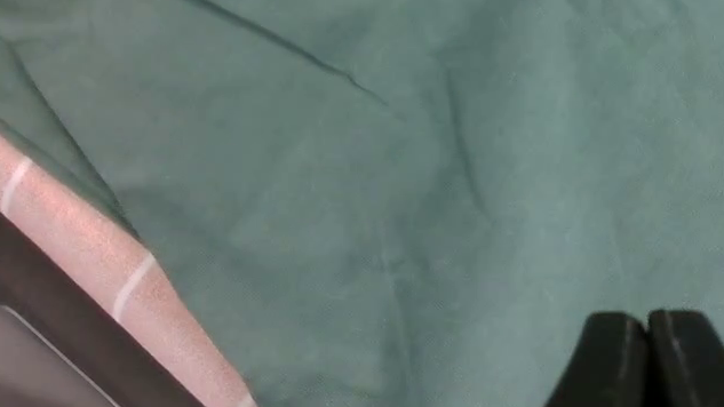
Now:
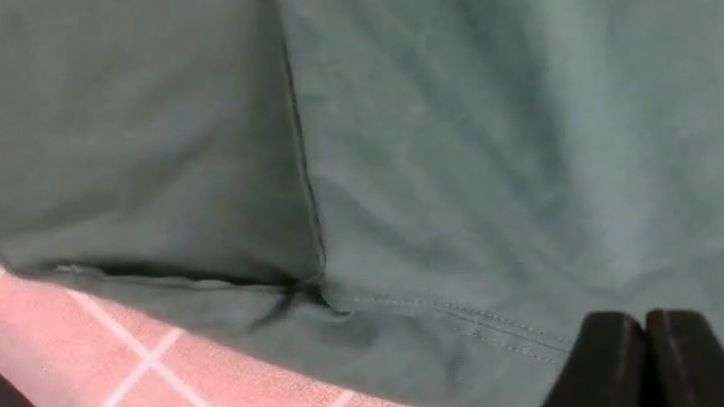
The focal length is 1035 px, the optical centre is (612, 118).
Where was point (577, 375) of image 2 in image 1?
on the gripper
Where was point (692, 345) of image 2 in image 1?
on the gripper
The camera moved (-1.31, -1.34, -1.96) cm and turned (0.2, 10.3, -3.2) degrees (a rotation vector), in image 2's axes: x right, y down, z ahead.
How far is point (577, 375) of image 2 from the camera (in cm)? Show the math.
Match in image 1: it moves with the camera, so can't triangulate
Depth by eye: about 9.8 cm
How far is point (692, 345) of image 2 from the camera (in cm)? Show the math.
Match in image 1: it moves with the camera, so can't triangulate
Depth by eye: about 10.4 cm
